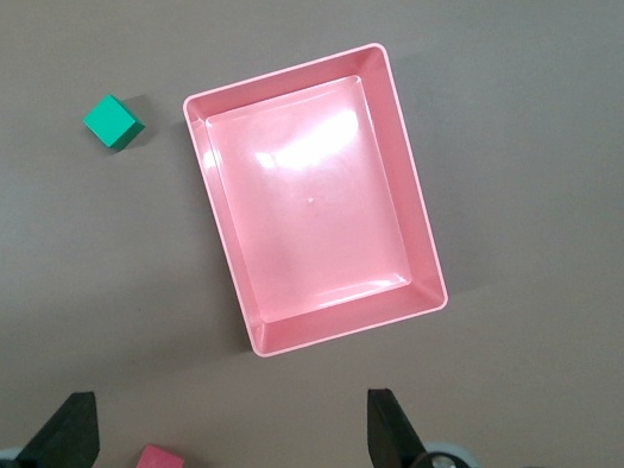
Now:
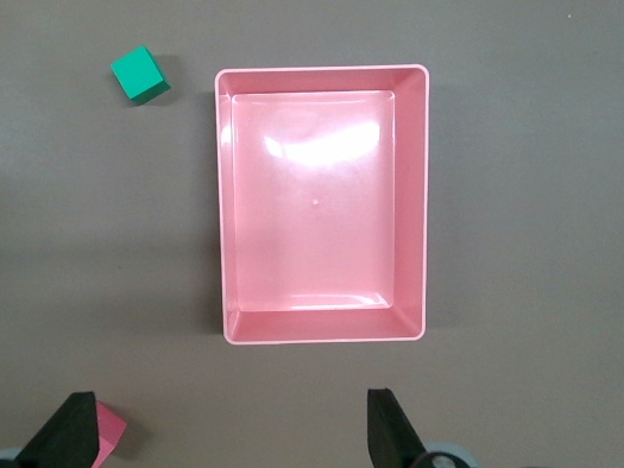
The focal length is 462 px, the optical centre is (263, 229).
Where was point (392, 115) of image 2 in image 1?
[363, 98]
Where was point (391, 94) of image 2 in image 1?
[357, 78]
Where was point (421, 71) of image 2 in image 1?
[378, 49]
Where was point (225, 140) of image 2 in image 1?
[208, 163]
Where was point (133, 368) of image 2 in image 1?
[176, 404]
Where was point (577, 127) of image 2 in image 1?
[546, 63]
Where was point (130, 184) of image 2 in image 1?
[129, 228]
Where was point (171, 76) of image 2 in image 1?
[143, 115]
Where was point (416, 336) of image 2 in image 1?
[441, 305]
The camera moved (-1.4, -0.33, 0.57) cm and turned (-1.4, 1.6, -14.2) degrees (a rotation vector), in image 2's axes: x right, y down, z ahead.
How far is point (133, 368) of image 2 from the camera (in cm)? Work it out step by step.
In image 1: (176, 404)
Lens distortion: small
With the camera's turn undone = (176, 404) rotated by (1.4, -1.6, 14.2) degrees = (125, 364)
Shift in x = 125 - 133 = -8 px, too small to triangulate
Estimated depth ≈ 66.0 cm
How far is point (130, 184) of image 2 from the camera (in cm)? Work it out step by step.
In image 1: (129, 228)
Lens distortion: small
With the camera's turn undone = (129, 228) rotated by (1.4, -1.6, 14.2) degrees = (121, 182)
Shift in x = 121 - 130 = -9 px, too small to triangulate
Estimated depth ≈ 62.8 cm
